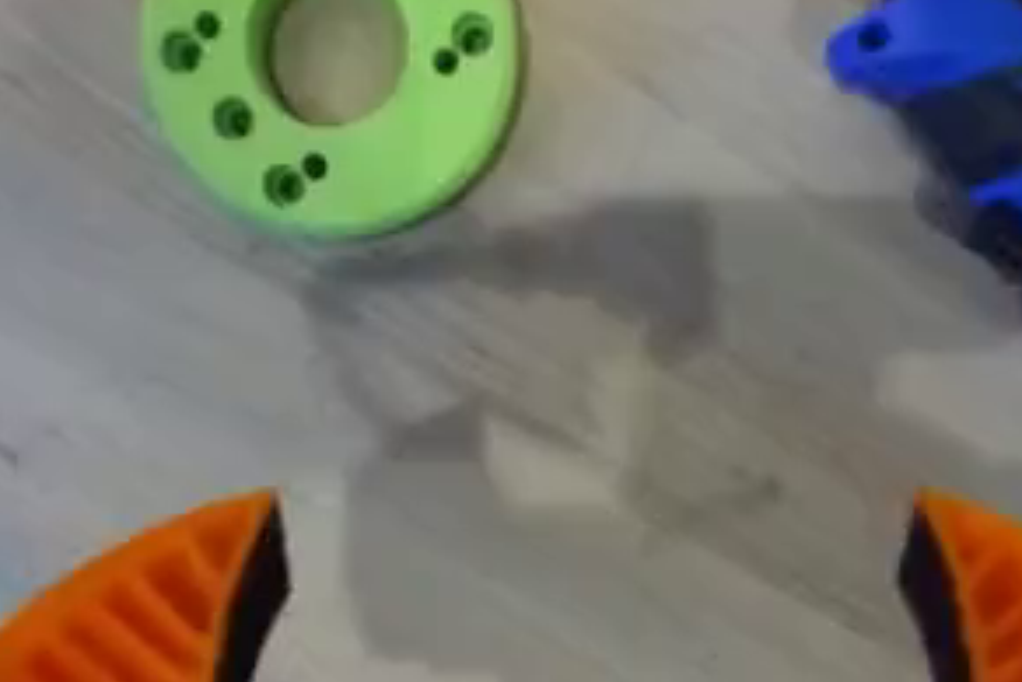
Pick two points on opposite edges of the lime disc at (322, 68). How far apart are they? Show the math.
Actual span ≈ 9.0 cm
Edges: (145, 68), (519, 68)
Apparent span = 519 - 145 = 374 px
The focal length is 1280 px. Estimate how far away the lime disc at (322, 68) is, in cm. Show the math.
Distance from the camera = focal length × actual span / apparent span = 1280 × 9.0 / 374 = 30.8 cm
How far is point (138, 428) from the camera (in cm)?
34.1
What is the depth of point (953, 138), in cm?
30.5
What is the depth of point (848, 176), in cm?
33.4
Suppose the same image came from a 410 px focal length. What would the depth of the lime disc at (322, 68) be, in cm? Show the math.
Distance from the camera = focal length × actual span / apparent span = 410 × 9.0 / 374 = 9.9 cm
